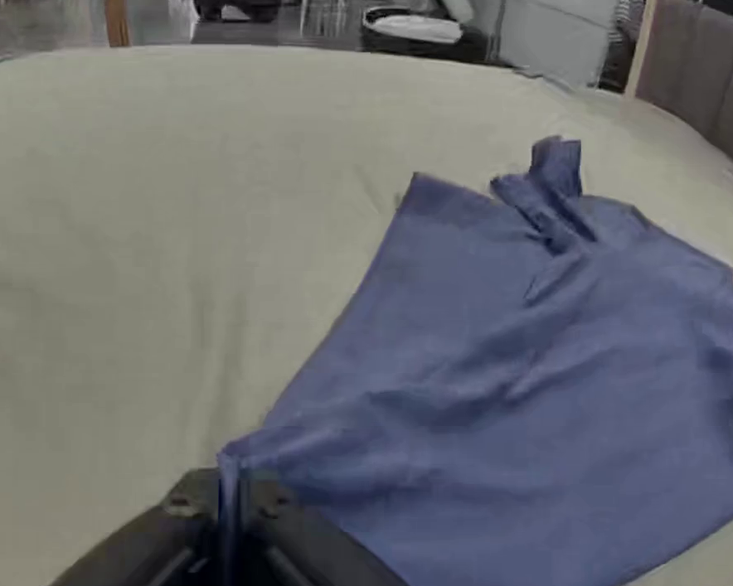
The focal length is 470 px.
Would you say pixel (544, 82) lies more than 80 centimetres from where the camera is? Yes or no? yes
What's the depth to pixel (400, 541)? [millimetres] Close to 181 millimetres.
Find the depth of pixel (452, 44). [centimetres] It's 234.9 centimetres away.
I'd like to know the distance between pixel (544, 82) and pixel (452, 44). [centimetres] Looks like 147.5 centimetres.
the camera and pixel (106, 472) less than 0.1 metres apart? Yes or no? no
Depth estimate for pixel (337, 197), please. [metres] Somewhere near 0.443 metres.
